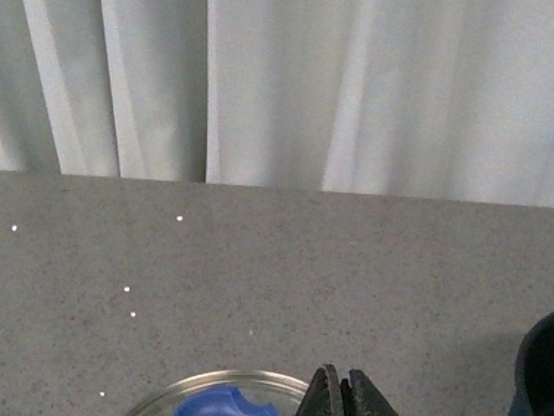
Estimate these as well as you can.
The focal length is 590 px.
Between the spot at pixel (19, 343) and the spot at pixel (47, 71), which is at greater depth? the spot at pixel (47, 71)
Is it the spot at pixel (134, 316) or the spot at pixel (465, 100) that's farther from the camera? the spot at pixel (465, 100)
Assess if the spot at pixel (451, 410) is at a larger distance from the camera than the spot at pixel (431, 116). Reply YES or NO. NO
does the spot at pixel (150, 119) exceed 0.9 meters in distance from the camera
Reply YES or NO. NO
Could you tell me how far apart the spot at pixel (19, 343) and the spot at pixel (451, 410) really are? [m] roughly 0.320 meters
